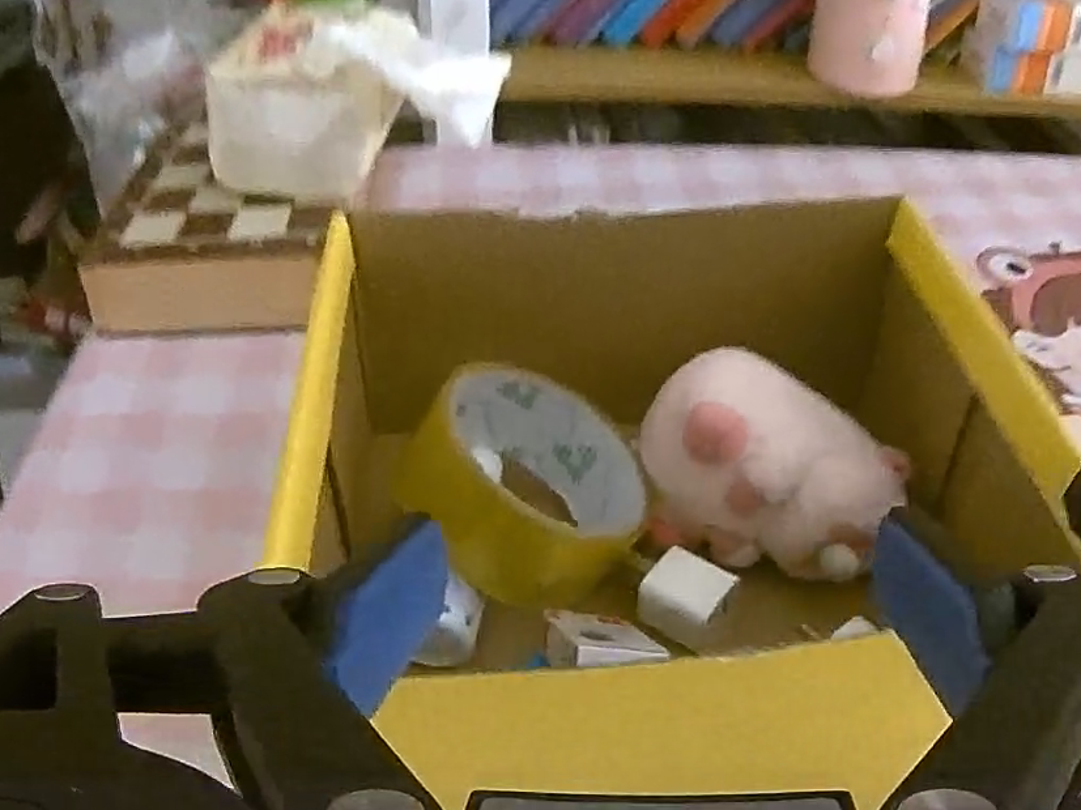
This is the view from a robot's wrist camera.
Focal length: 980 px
**Question:** Which border of the frame, left or right, lies furthest from the pink plush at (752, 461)? Format: JSON
**Answer:** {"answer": "left"}

**Question:** Slicing the image top to bottom at a point between the tape roll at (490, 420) and the pink plush, would the tape roll be in the left or right half? Format: JSON
**Answer:** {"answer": "left"}

**Question:** Sharing only one half of the picture, right or left, which half would mostly show the cardboard box at (854, 295)? Format: JSON
**Answer:** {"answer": "right"}

